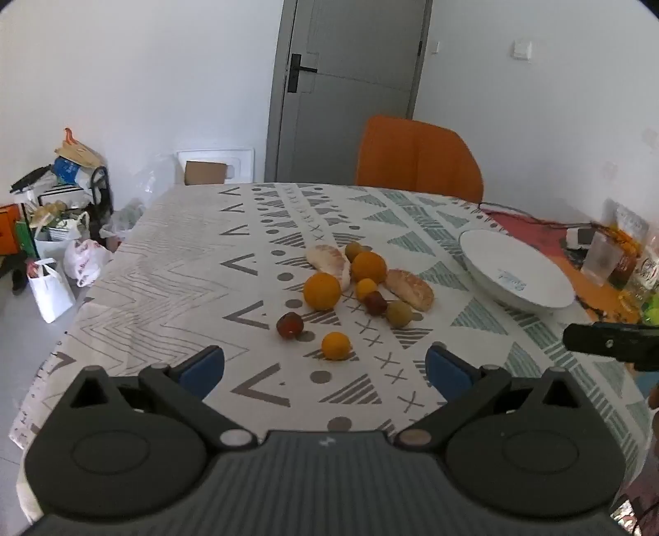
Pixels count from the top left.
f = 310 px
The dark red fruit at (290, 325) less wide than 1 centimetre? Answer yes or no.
no
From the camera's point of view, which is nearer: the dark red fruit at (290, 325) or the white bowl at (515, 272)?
dark red fruit
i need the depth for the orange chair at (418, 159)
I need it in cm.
93.9
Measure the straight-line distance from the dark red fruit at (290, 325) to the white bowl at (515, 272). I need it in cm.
38.1
